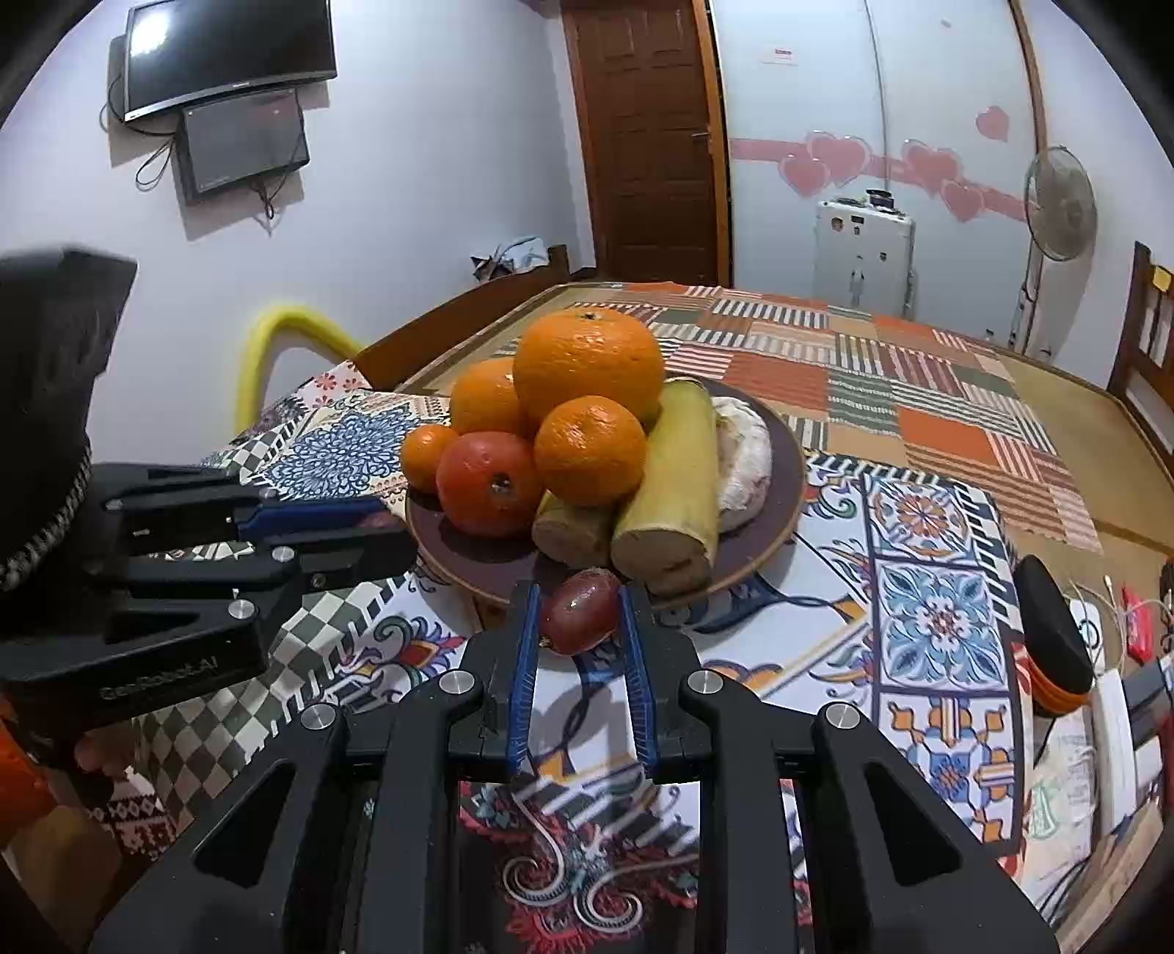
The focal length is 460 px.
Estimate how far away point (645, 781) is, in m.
0.119
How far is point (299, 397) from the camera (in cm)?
64.2
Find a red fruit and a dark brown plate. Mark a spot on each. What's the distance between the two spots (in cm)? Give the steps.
Red fruit: at (486, 478), depth ≈ 17.5 cm
Dark brown plate: at (486, 568), depth ≈ 18.0 cm
Gap in the image plane ≈ 3.6 cm
Depth gap = 18.0 − 17.5 = 0.5 cm
Distance = √(gap in the image plane² + depth gap²) = √(3.6² + 0.5²) = 3.6 cm
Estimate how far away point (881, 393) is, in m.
0.636
